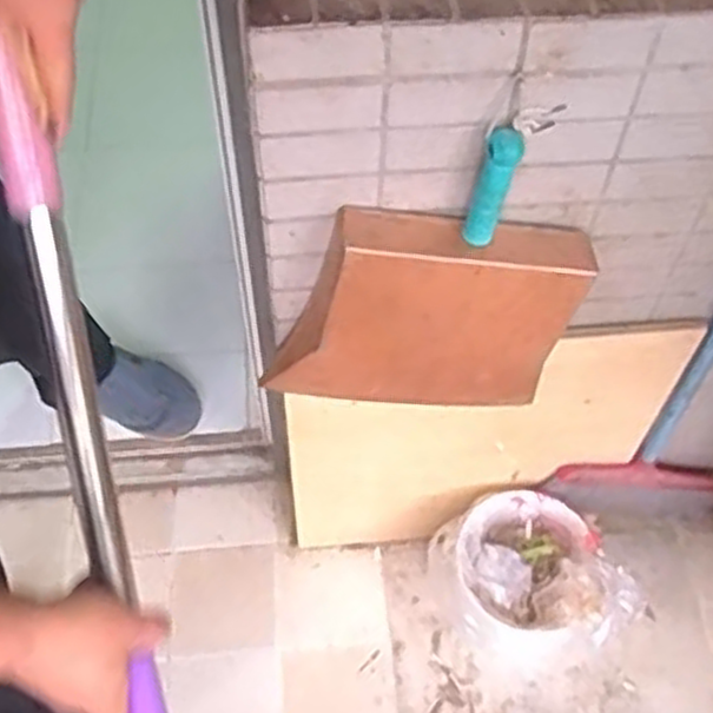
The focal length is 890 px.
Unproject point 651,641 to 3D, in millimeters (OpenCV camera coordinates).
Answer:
(407, 386, 1271)

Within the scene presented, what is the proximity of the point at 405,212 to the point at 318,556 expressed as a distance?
27.67 inches

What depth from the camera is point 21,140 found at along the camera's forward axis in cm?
46.3

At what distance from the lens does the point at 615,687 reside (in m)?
1.24

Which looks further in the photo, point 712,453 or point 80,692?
point 712,453

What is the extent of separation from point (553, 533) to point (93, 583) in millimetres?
743

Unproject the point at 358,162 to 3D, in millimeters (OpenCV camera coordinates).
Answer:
(2, -158, 703)

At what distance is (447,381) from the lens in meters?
0.91

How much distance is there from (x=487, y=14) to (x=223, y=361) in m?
0.95

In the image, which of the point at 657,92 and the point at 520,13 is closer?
the point at 520,13

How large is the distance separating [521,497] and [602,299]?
38.7cm

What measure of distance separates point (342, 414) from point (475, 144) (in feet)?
1.26

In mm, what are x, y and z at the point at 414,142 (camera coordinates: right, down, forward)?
(46, -171, 691)

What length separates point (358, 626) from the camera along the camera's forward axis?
4.178ft

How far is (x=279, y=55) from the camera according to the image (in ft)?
1.99

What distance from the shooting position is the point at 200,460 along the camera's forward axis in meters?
1.39

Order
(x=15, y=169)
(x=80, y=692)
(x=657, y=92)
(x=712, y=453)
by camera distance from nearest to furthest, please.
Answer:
(x=15, y=169) < (x=80, y=692) < (x=657, y=92) < (x=712, y=453)

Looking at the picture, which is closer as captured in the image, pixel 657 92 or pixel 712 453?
pixel 657 92

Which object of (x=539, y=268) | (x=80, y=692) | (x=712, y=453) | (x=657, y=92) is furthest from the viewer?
(x=712, y=453)

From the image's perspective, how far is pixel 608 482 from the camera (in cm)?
118.3

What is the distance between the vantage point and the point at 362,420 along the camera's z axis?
39.85 inches

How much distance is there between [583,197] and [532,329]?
0.445 feet

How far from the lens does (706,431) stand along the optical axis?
117.8 cm
